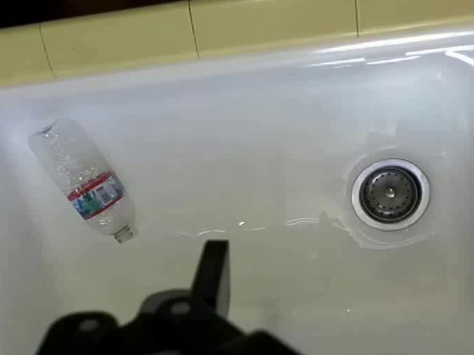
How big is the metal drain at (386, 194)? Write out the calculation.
True size ≈ 10.7 cm
Endpoints: (351, 194), (428, 194)
Size in pixels = 428 - 351 = 77 px
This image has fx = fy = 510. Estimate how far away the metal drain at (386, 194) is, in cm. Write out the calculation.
Distance = focal length · true size / size in pixels = 510 · 10.7 / 77 = 70.9 cm
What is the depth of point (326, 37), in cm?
48.7
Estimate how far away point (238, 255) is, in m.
0.768
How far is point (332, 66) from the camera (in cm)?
63.7
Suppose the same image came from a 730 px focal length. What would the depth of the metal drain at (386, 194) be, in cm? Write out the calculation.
Distance = focal length · true size / size in pixels = 730 · 10.7 / 77 = 101.4 cm
